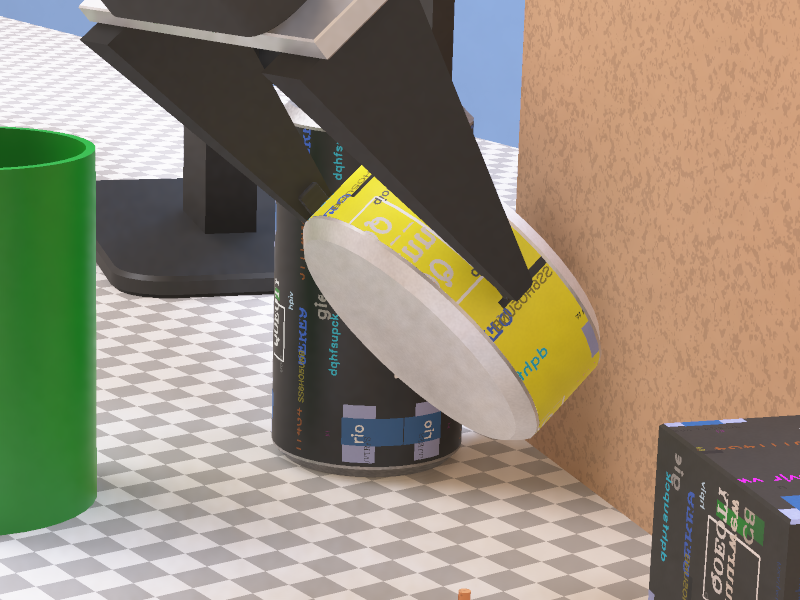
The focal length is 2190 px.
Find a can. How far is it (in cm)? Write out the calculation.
Pixel: (452, 312)
Edges: (342, 184), (565, 400)
Span in the image = sqrt((565 - 342)**2 + (400 - 184)**2) = 310 px
Actual span ~ 8.3 cm
Depth = focal length * actual span / span in the image = 2190 * 8.3 / 310 = 58.6 cm
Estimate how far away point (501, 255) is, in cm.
54.6
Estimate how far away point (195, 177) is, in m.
1.059
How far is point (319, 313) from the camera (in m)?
0.722
